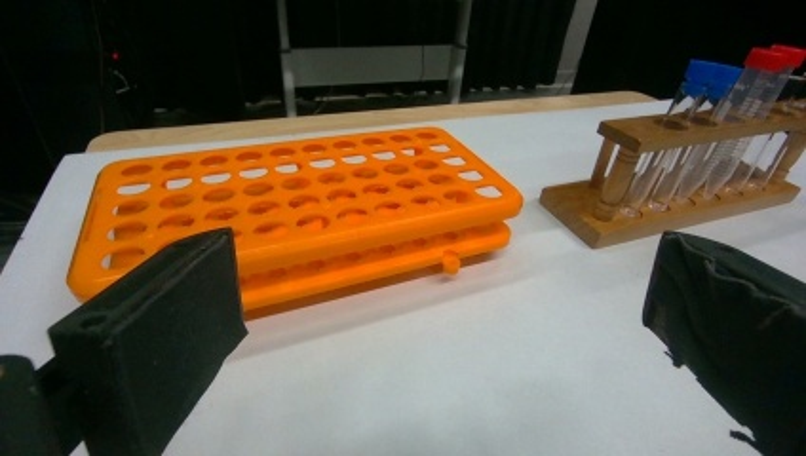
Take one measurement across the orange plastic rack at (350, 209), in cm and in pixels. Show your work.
Physical size: about 24.0 cm
Edges: (77, 250), (521, 200)
Size in the image = sqrt((521 - 77)^2 + (250 - 200)^2) = 447 px
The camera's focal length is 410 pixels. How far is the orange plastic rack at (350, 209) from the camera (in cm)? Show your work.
Depth = focal length * physical size / size in the image = 410 * 24.0 / 447 = 22.0 cm
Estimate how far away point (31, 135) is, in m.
1.126
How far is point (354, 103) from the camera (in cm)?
217.7
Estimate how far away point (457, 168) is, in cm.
28.7
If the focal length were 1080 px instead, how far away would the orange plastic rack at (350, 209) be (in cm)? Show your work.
Depth = focal length * physical size / size in the image = 1080 * 24.0 / 447 = 58.0 cm
